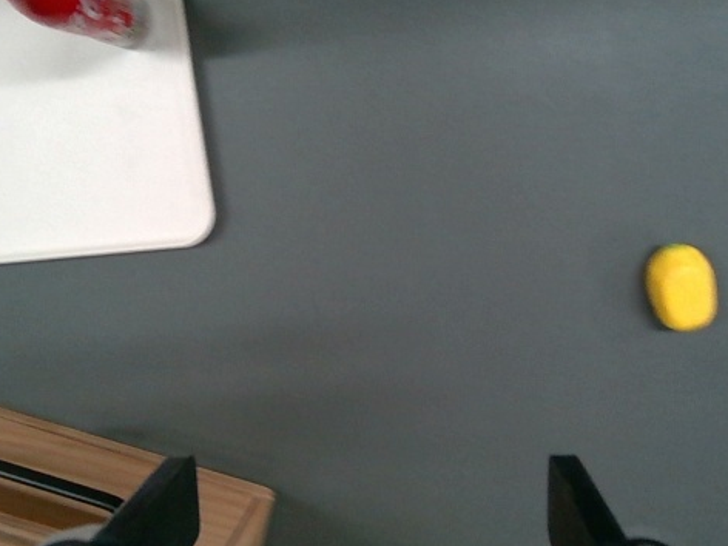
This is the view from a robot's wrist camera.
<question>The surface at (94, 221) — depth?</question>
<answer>59.1 centimetres</answer>
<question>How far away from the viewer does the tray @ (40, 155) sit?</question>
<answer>58.4 centimetres</answer>
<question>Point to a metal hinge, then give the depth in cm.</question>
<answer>metal hinge not visible</answer>
